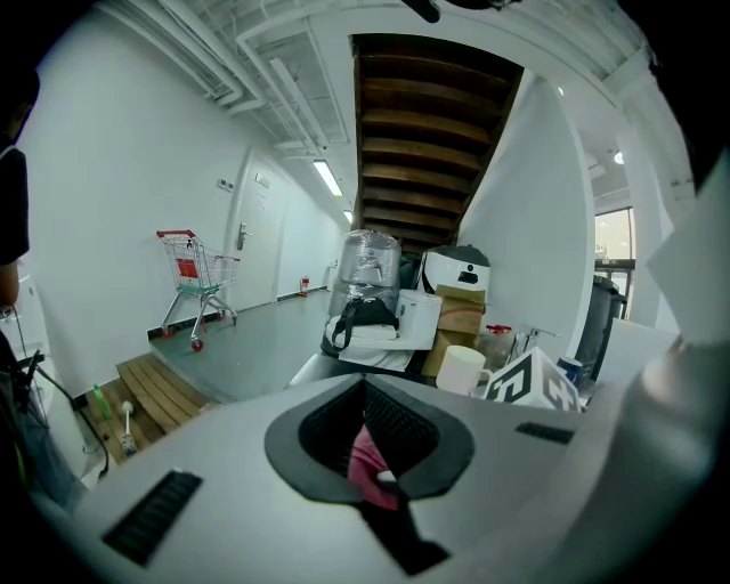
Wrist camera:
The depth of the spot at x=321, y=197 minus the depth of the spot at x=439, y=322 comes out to 269 cm.
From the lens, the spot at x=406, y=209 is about 200 cm away.
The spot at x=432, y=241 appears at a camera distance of 223 cm.
